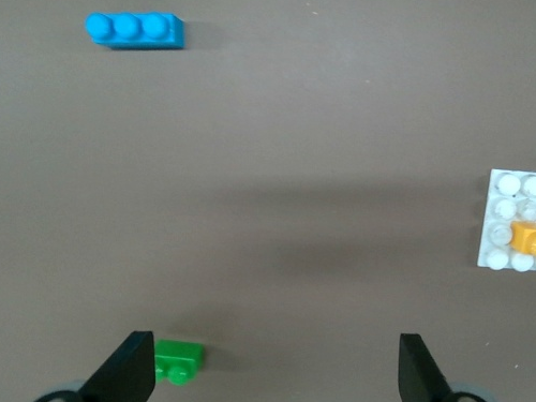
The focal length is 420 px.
Question: Which vertical rule-of-thirds line is the blue brick at x=112, y=30 nearer to: right or left?
Answer: left

Question: From the camera's view, which way should the yellow block at x=533, y=239 not be slid if it is meant to get closer to the blue brick at x=112, y=30 sideways: right or left?
Answer: right

